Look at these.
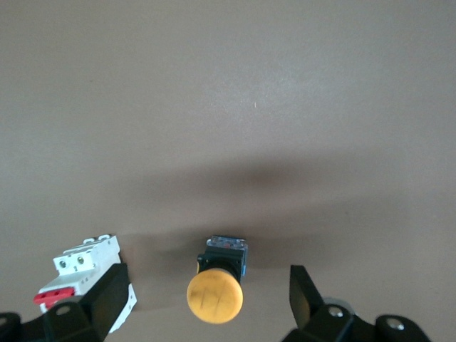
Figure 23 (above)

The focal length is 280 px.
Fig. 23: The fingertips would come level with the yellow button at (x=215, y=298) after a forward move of 2.0 cm.
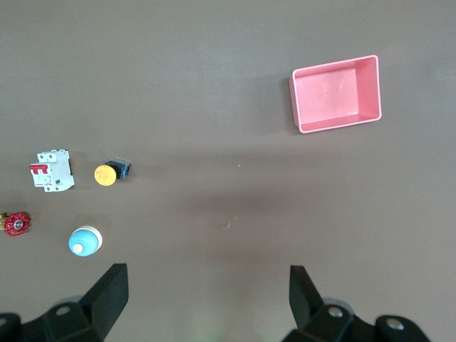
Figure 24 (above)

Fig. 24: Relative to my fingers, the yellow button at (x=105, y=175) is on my left.
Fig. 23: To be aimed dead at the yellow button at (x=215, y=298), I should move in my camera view down.
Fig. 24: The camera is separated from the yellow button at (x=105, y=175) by 49.7 cm.
